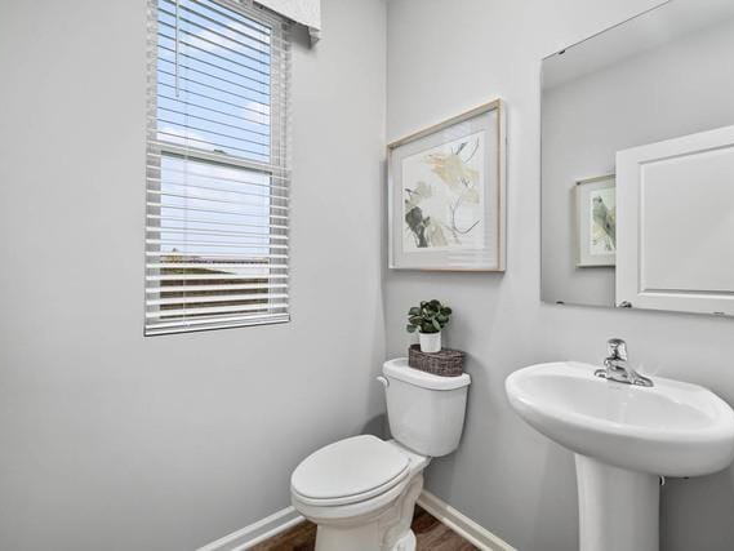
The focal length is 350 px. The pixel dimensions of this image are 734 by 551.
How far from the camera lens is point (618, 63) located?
1078mm

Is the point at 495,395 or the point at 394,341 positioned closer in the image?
the point at 495,395

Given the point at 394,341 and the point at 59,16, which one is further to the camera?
the point at 394,341

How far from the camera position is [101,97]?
46.9 inches

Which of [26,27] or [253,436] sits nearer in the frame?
[26,27]

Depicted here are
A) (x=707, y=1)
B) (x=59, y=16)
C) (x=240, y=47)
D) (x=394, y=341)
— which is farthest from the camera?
(x=394, y=341)

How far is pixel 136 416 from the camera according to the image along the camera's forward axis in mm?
1269

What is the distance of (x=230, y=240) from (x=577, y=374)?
4.47 feet

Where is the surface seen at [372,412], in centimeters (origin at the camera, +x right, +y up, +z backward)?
(3, -73, -190)

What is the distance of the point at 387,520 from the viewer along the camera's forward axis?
4.57 feet

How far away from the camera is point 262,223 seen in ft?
5.16

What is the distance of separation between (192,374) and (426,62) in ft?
5.69

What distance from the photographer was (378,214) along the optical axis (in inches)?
75.4

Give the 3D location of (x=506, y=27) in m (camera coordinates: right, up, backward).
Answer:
(0.55, 0.97, -1.36)

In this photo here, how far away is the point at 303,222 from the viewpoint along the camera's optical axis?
1.65 metres

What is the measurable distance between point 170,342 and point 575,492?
4.99 ft

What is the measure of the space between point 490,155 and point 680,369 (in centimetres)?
94

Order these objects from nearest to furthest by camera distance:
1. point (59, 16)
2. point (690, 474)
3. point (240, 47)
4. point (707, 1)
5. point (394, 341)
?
1. point (690, 474)
2. point (707, 1)
3. point (59, 16)
4. point (240, 47)
5. point (394, 341)

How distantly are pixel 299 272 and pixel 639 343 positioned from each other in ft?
4.27

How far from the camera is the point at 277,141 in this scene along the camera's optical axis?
162 cm

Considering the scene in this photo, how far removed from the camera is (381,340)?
1.94 metres

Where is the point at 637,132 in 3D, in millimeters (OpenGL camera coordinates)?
(823, 435, -1044)

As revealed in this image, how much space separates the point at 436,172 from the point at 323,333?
932 mm
